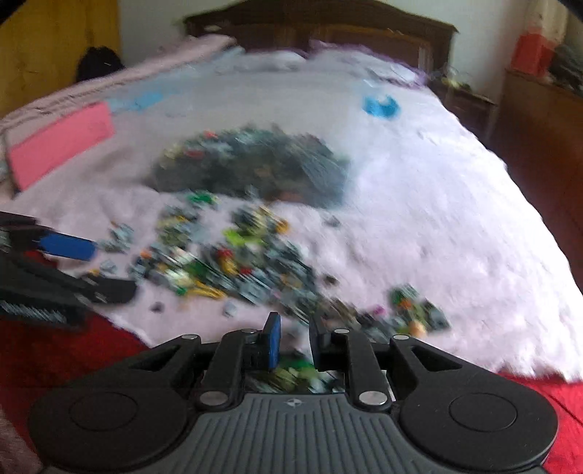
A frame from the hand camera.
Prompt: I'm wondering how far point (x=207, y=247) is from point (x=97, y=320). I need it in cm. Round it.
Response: They're about 11 centimeters apart.

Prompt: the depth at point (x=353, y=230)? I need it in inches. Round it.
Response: It's 10 inches away.

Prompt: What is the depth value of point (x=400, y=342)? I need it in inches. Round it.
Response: About 3 inches from the camera.

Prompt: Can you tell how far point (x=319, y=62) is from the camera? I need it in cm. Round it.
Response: It's 138 centimeters away.

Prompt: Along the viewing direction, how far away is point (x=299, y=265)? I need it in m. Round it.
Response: I'd say 0.21 meters.

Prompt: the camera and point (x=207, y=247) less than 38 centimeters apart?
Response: Yep

